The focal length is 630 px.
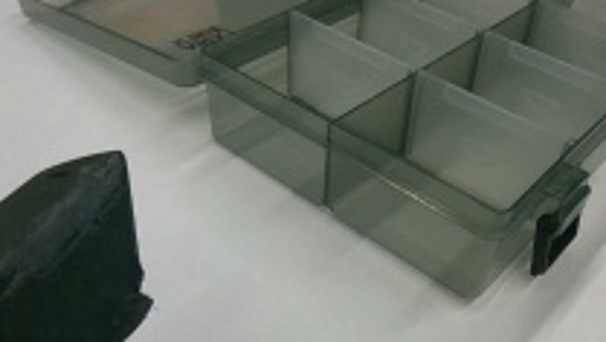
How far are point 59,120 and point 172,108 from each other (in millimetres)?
46

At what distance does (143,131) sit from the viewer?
0.880 ft

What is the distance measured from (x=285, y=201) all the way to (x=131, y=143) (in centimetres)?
7.1

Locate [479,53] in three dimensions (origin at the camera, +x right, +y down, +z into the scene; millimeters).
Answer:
(75, -50, 265)

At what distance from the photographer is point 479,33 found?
0.259 m

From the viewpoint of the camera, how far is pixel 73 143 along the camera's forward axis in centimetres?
26.0

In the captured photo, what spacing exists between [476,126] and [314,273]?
79mm

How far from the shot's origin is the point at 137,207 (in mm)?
233

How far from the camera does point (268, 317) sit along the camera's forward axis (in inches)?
7.68

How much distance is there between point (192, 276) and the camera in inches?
8.16

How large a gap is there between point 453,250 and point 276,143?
76mm

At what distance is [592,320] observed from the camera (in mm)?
195

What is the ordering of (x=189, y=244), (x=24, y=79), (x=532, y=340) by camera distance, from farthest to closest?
1. (x=24, y=79)
2. (x=189, y=244)
3. (x=532, y=340)

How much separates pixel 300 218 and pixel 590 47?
0.518ft

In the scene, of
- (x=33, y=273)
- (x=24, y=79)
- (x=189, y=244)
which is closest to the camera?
(x=33, y=273)

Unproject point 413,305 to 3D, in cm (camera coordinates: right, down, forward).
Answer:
(3.6, 4.4, 19.9)

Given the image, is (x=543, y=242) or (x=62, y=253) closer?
(x=62, y=253)

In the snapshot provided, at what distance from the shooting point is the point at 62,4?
1.147ft

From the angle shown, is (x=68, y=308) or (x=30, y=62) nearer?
(x=68, y=308)

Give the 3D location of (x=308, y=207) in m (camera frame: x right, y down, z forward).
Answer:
(0.003, 0.014, 0.235)

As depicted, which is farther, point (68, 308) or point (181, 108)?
point (181, 108)

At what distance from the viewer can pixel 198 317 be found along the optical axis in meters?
0.195

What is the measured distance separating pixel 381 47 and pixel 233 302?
0.153m
